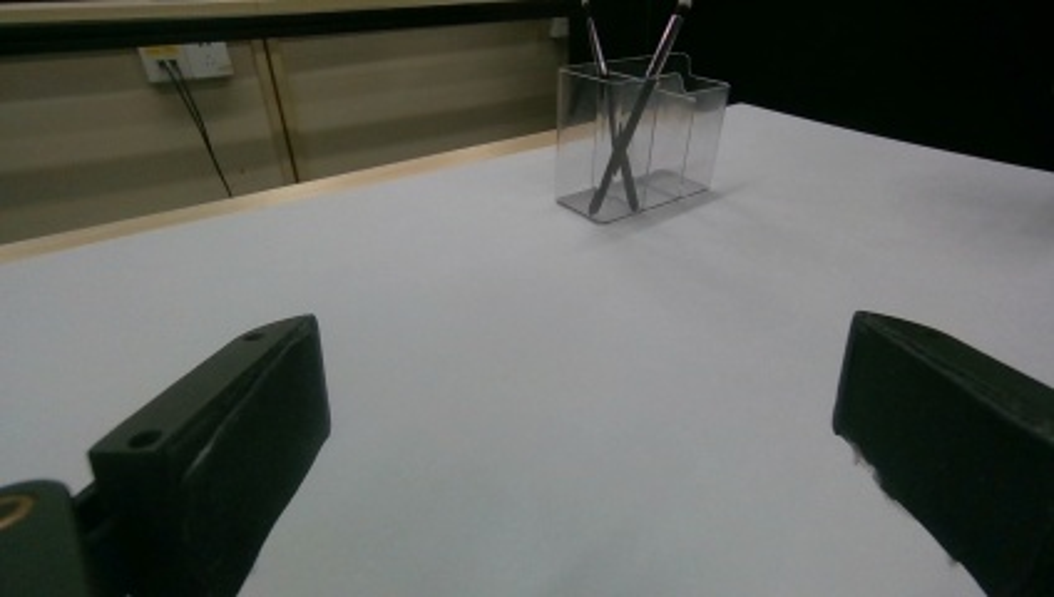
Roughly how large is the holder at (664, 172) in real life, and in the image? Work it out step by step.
Actual span ~ 12.1 cm
Edge pixels: (642, 58), (642, 210)
Span in pixels = 210 - 58 = 152 px
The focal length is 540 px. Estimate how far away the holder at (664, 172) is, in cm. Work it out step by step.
Distance = focal length * actual span / span in pixels = 540 * 12.1 / 152 = 43.0 cm
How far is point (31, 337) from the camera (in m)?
0.280
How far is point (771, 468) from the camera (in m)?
0.212
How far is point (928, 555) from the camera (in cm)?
18.1
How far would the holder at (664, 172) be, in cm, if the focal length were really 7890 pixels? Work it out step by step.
Distance = focal length * actual span / span in pixels = 7890 * 12.1 / 152 = 628.1 cm
